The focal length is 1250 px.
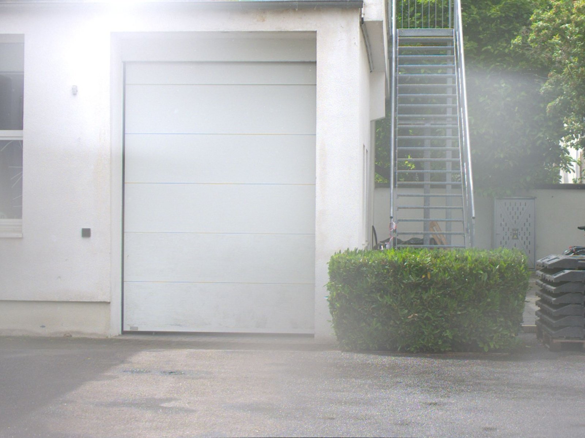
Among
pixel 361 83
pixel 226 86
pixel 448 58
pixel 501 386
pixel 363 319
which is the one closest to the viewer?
pixel 501 386

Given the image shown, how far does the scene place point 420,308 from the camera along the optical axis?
496 inches

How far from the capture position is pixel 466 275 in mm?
12528

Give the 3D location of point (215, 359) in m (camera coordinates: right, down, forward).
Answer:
(-0.74, 1.33, 11.93)

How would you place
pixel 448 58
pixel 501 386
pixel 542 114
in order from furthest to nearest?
pixel 542 114
pixel 448 58
pixel 501 386

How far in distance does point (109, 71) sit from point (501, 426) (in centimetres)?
798

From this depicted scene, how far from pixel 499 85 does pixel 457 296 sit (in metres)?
13.4

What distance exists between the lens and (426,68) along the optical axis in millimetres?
21883

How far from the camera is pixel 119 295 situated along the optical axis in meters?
14.9

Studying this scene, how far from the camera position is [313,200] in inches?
607

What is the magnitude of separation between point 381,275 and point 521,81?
44.8ft

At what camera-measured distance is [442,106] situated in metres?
25.4

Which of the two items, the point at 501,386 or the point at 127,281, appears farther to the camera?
the point at 127,281

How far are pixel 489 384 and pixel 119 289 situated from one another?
18.7 ft

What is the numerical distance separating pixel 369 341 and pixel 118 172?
4036 mm

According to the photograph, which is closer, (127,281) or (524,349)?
(524,349)

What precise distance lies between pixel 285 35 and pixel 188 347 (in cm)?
400

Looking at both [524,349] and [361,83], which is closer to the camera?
[524,349]

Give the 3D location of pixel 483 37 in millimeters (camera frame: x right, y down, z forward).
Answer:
(3955, -3745, 25862)

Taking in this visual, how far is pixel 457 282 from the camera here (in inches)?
494

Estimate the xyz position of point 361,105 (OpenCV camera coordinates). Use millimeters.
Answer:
(802, -1320, 14663)

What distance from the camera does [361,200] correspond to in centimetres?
1463

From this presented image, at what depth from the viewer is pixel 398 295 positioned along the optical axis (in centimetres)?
1272
